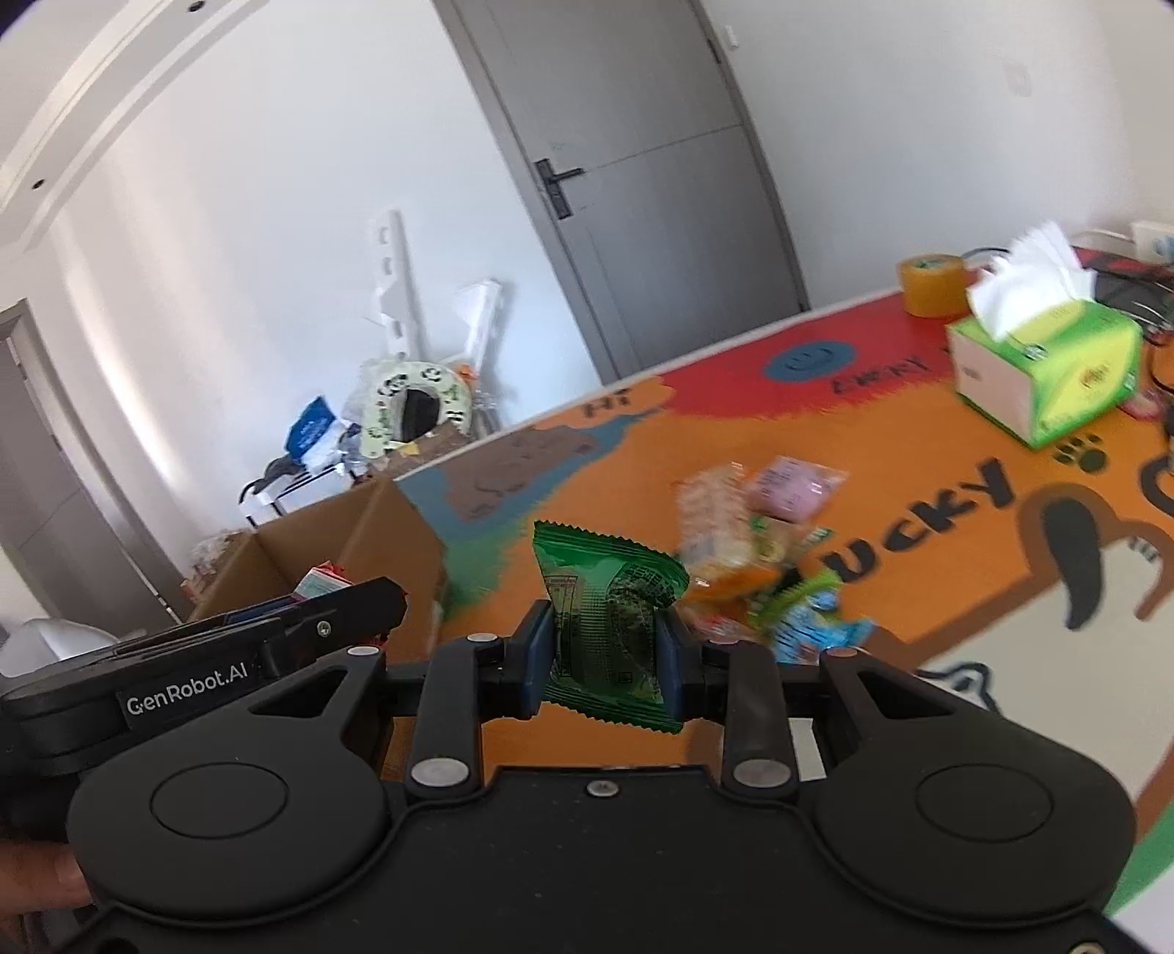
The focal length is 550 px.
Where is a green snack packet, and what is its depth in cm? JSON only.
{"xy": [605, 584], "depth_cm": 13.4}
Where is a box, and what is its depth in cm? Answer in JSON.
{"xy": [1041, 382], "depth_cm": 24.3}
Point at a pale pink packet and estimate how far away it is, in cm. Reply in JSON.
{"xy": [792, 488], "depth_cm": 30.7}
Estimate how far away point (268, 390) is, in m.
1.932
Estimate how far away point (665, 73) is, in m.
1.499
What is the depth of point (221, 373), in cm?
187.5
